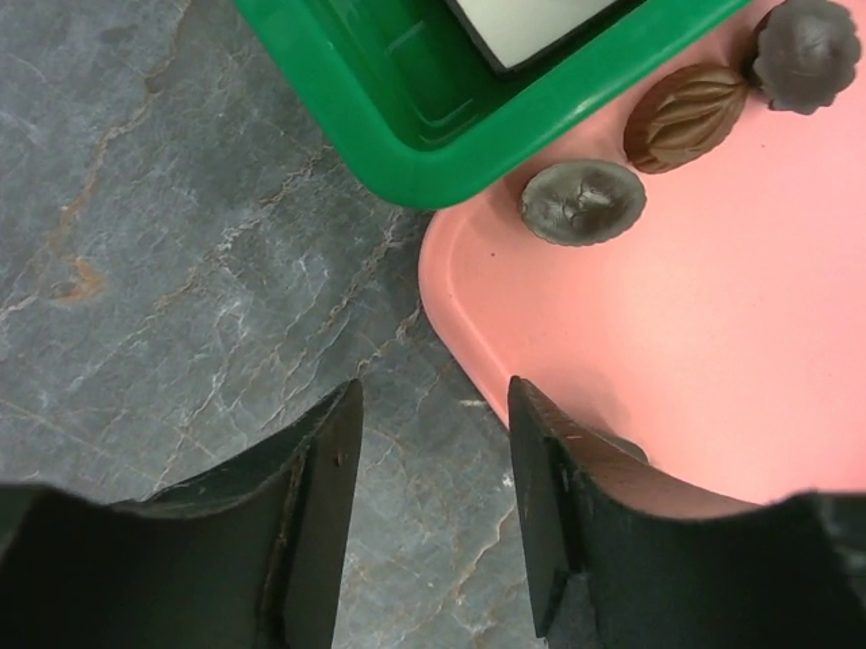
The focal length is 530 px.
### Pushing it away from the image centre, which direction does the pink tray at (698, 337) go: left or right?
right

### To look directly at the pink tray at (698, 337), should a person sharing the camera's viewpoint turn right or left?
right

